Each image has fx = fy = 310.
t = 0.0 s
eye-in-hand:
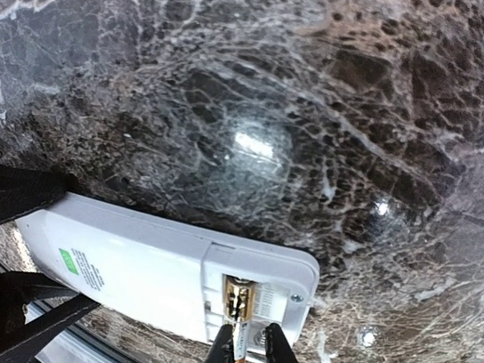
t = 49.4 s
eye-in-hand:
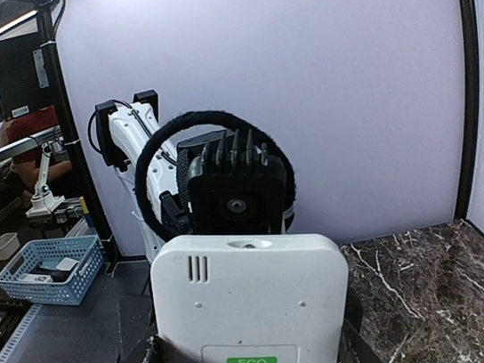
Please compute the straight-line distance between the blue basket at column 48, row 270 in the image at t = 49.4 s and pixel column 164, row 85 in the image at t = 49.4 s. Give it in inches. 24
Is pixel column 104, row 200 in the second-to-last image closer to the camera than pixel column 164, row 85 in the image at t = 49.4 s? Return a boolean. true
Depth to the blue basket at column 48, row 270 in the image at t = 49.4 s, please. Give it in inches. 29
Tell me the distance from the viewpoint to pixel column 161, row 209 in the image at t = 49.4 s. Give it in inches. 12
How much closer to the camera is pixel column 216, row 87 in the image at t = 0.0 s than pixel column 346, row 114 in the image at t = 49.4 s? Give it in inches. 23
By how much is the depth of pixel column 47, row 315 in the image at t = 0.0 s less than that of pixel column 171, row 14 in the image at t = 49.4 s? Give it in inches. 18
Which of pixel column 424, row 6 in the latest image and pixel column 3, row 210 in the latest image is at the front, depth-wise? pixel column 424, row 6 in the latest image
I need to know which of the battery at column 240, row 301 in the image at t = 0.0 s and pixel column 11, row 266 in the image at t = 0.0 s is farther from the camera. pixel column 11, row 266 in the image at t = 0.0 s
